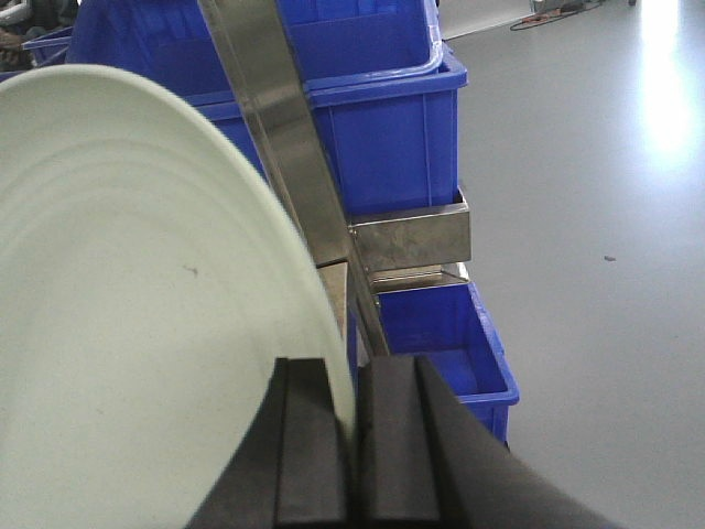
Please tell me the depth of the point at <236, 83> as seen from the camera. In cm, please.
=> 47.8 centimeters
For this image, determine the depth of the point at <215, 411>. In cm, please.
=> 15.3 centimeters
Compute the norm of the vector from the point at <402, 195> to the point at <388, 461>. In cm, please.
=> 58.4 centimeters
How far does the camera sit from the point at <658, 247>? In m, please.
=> 1.630 meters
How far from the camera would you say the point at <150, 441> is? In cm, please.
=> 16.2 centimeters
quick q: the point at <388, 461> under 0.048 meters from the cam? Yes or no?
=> no
